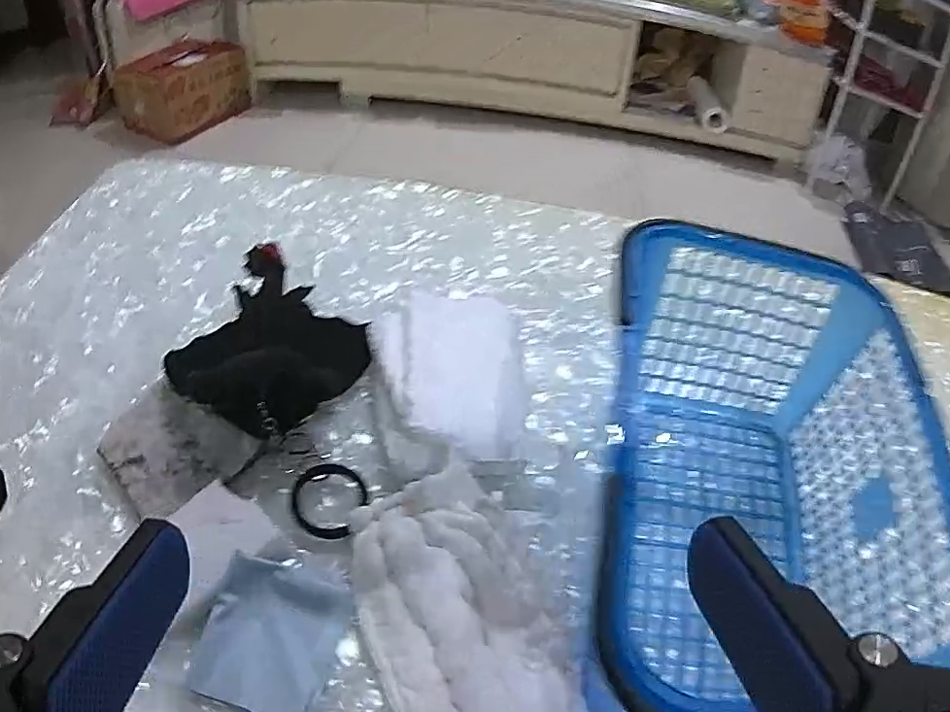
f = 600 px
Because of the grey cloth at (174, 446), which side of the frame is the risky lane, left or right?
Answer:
left
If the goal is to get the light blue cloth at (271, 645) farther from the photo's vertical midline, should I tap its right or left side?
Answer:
right
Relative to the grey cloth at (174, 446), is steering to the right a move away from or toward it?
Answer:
away from
